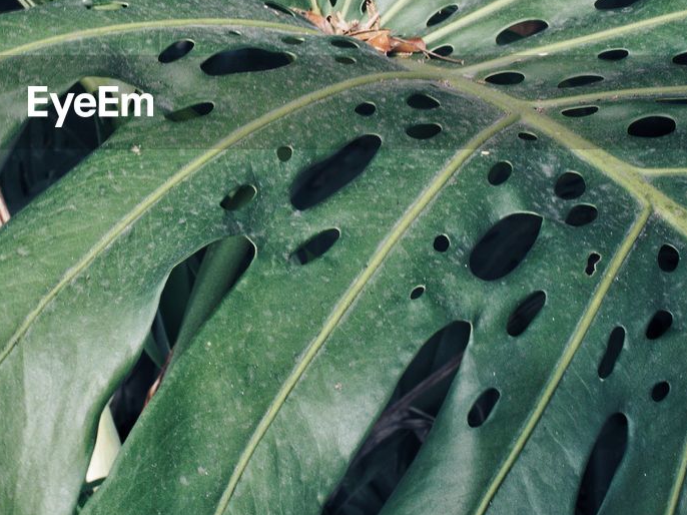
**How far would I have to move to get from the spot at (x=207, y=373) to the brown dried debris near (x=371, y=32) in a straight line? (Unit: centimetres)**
As the crow flies, the spot at (x=207, y=373) to the brown dried debris near (x=371, y=32) is 23.9 centimetres.

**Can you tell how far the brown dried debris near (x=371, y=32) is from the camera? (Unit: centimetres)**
The distance from the camera to the brown dried debris near (x=371, y=32) is 73.6 centimetres.

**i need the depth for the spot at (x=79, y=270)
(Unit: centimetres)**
The depth of the spot at (x=79, y=270) is 55.8 centimetres.

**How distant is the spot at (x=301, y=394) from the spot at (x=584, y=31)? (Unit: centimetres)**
The distance separating the spot at (x=584, y=31) and the spot at (x=301, y=394) is roughly 24.2 centimetres.

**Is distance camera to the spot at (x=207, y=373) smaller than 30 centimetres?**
no

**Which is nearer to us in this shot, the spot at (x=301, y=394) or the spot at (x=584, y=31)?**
Looking at the spot at (x=301, y=394) and the spot at (x=584, y=31), the camera sits closer to the spot at (x=301, y=394).

